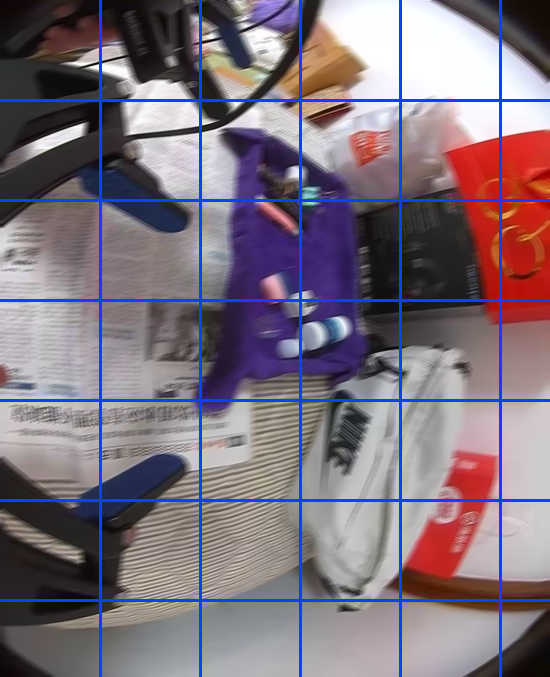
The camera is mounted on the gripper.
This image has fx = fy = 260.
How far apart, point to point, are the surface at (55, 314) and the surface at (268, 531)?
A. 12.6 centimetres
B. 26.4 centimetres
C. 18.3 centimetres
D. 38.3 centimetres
D. 38.3 centimetres
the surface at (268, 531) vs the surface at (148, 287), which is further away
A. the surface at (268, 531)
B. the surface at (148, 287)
A. the surface at (268, 531)
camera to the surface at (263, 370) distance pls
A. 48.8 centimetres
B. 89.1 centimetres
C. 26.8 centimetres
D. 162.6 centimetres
C. 26.8 centimetres
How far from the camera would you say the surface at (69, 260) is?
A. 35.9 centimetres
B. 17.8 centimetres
B. 17.8 centimetres
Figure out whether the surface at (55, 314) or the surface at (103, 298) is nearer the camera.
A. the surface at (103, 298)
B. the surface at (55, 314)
B. the surface at (55, 314)
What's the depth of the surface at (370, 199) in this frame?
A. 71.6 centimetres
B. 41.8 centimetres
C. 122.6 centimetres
B. 41.8 centimetres
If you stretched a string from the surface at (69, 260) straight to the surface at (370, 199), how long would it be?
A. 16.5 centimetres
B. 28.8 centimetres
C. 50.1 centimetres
C. 50.1 centimetres
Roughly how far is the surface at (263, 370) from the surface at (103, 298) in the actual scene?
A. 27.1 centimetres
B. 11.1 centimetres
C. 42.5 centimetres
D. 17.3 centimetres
D. 17.3 centimetres
